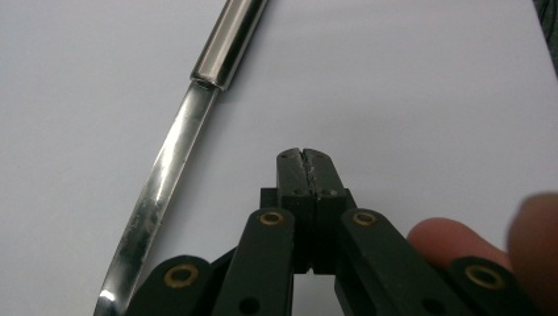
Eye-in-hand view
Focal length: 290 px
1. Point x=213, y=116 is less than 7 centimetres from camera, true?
No
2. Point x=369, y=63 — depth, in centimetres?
15.0 centimetres
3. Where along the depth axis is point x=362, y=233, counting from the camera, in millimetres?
66 millimetres
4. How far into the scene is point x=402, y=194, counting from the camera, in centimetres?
13.2 centimetres
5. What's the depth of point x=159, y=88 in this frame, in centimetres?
16.9 centimetres
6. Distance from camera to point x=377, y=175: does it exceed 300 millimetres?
No
